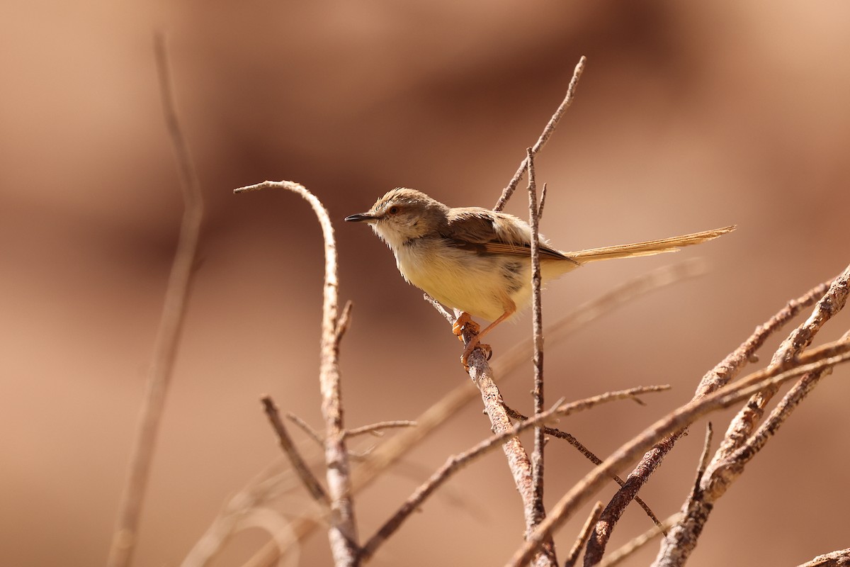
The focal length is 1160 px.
How far is the point at column 493, row 227 from me, looking through this camera?
roughly 14.8 in
Looking at this photo, what's the depth of the bird located at column 481, row 255?
roughly 14.5 in
Need depth of the point at column 345, row 487 from the camera.
roughly 7.1 in
29 in — is the point at column 481, row 302 closer than that to the camera? True or false?
true
Depth reading at the point at column 404, row 239?
roughly 14.7 in
